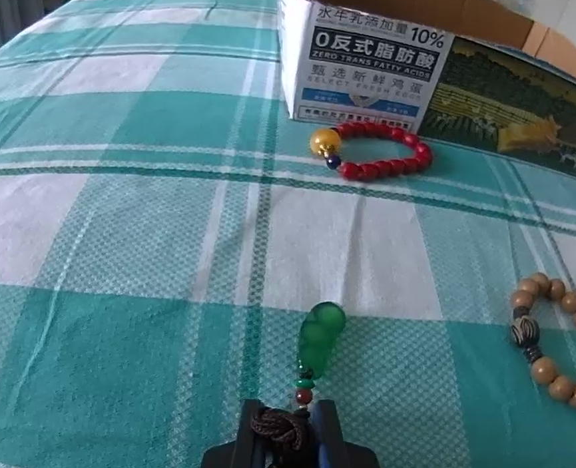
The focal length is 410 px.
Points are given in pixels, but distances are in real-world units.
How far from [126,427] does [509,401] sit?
0.465 feet

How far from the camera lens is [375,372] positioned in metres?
0.138

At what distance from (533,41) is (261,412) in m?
0.482

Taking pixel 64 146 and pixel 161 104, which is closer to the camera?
pixel 64 146

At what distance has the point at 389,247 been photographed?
0.185m

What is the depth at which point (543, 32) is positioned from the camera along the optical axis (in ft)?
1.174

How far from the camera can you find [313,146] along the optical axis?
8.86 inches

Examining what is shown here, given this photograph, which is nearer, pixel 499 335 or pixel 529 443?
pixel 529 443

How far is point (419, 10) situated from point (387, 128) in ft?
0.723

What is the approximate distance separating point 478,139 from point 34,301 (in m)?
0.283

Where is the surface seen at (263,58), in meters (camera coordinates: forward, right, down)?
(0.332, -0.020, -0.152)

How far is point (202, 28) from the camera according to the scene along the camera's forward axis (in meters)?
0.381

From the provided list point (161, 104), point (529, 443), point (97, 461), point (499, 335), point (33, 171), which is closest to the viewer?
point (97, 461)

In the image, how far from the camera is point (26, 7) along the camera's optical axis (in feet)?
4.252

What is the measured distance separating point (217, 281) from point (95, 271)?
5.0cm

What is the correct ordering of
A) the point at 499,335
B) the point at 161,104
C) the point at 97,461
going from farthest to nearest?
1. the point at 161,104
2. the point at 499,335
3. the point at 97,461

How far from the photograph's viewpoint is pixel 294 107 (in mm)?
250

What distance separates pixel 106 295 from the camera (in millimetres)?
145

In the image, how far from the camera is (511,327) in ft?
0.533

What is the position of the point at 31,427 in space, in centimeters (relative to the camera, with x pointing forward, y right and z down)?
(10.3, -8.4, 5.9)

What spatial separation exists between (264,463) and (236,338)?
0.057m

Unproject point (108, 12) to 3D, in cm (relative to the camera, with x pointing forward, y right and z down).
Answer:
(43.1, -21.9, -29.0)
